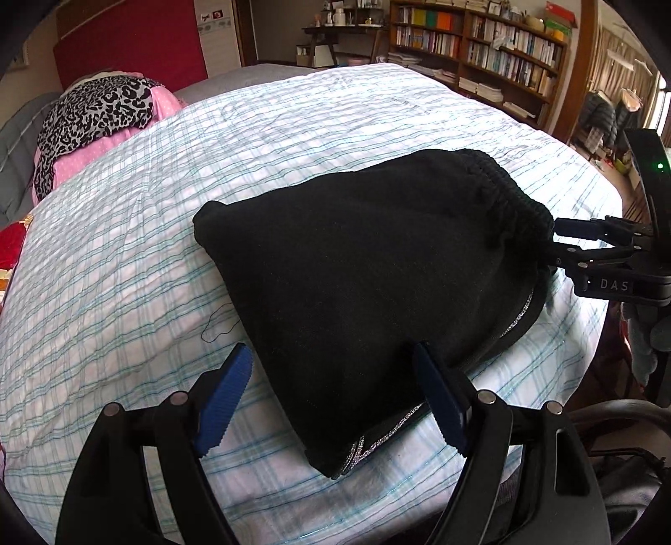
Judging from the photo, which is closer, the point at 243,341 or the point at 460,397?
the point at 460,397

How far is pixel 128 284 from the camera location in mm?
214

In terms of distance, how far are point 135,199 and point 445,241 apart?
1.425 feet

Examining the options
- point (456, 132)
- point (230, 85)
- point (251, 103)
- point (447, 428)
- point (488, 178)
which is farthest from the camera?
point (230, 85)

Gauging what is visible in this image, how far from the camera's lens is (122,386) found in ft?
0.467

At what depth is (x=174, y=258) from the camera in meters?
0.234

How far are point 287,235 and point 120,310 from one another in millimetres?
205

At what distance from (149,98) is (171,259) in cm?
89.9

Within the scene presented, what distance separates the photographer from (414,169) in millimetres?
197

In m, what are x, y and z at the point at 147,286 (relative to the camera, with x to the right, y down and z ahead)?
(-0.192, 0.014, 0.213)

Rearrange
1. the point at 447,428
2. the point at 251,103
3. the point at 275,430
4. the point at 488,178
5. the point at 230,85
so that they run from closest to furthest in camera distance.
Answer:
1. the point at 447,428
2. the point at 275,430
3. the point at 488,178
4. the point at 251,103
5. the point at 230,85

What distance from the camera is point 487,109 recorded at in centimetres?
49.1

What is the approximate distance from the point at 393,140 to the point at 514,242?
0.285 metres

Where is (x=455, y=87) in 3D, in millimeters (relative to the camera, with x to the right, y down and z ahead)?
(1025, -1586, 1608)

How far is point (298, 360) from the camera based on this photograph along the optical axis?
113 millimetres

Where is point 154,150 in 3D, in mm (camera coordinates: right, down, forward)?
(-390, -267, 413)

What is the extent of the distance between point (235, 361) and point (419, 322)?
86 mm

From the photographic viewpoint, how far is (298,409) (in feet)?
0.353

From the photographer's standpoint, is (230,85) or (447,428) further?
(230,85)

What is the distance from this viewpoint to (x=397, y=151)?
0.345m

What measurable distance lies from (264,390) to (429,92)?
29.37 inches

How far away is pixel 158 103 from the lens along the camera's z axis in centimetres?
65.0

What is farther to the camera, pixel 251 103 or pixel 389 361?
pixel 251 103
